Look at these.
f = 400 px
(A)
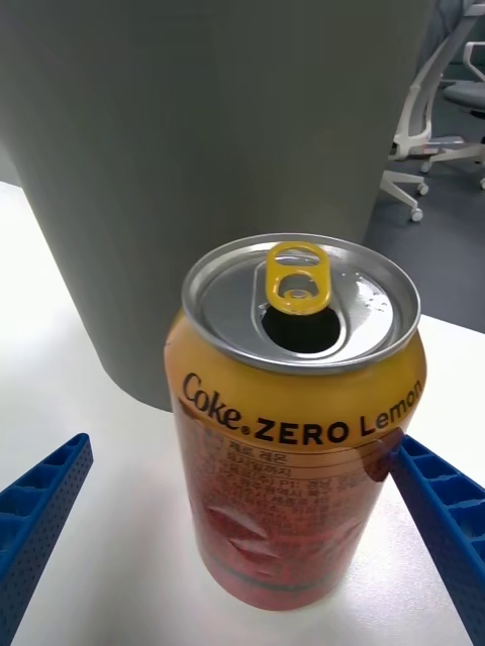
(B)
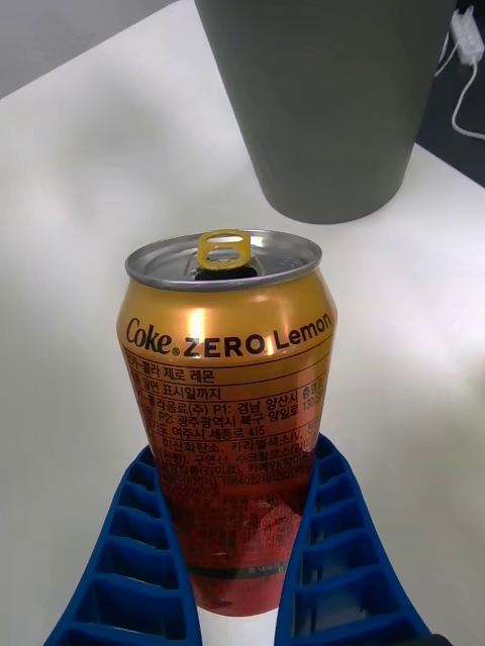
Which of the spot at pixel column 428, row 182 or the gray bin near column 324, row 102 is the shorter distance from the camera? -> It looks like the gray bin near column 324, row 102 is nearer.
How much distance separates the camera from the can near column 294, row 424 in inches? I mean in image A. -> The depth is 3.2 in.
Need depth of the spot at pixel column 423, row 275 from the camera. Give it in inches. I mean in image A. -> 61.8 in from the camera.
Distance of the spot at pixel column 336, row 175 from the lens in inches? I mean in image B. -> I'd estimate 13.8 in.
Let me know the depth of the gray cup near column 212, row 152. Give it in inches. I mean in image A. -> Estimated at 5.1 in.
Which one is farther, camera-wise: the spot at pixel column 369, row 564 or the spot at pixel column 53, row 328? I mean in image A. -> That's the spot at pixel column 53, row 328.
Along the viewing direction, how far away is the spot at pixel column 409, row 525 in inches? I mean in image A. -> 6.7 in, roughly.
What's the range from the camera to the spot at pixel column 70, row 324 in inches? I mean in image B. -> Close to 16.6 in.
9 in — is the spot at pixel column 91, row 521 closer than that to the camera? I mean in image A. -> yep
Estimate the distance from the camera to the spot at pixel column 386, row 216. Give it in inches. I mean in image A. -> 78.7 in from the camera.
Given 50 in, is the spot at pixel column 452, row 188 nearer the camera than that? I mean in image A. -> nope
